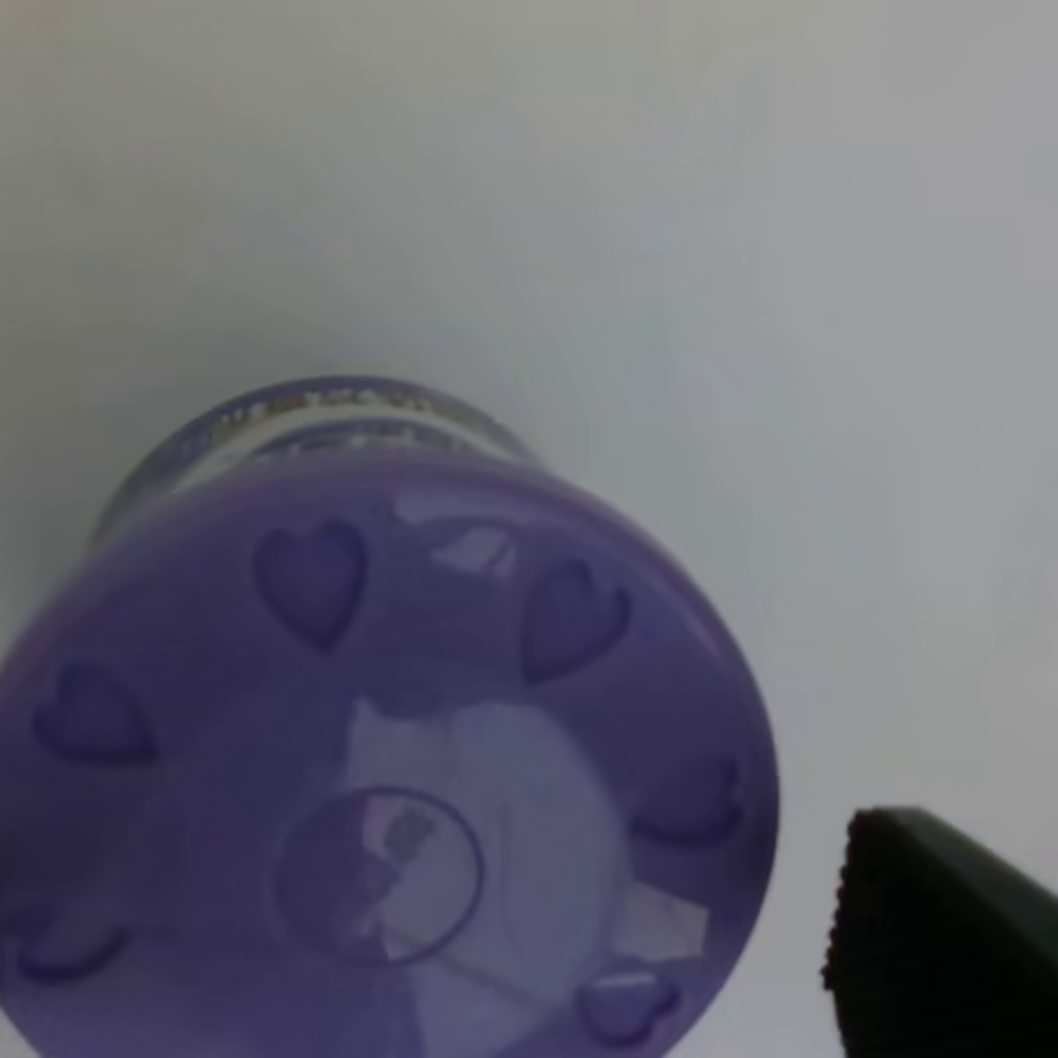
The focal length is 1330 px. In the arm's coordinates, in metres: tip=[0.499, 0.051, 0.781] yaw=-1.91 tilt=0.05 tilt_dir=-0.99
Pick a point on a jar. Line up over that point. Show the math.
Jar: at (375, 774)
Spot straight below the gripper: (399, 863)
Gap right in the image ≈ -0.003 m
Gap up in the image ≈ 0.015 m
Image right, in the arm's axes = (cos(yaw), sin(yaw)) = (cos(-1.91), sin(-1.91)) = (-0.333, -0.943)
Image up, in the arm's axes = (-sin(yaw), cos(yaw)) = (0.943, -0.333)
Move = gap right × image right + gap up × image up = -0.003 × (-0.333, -0.943) + 0.015 × (0.943, -0.333) = (0.015, -0.002) m
Target = tip + move = (0.499, 0.051) + (0.015, -0.002) = (0.514, 0.049) m
Distance to move = √(0.015² + (-0.002)²) = 0.015 m
Lined up before the move (within 0.02 m)? 0.015 < 0.02, so yes
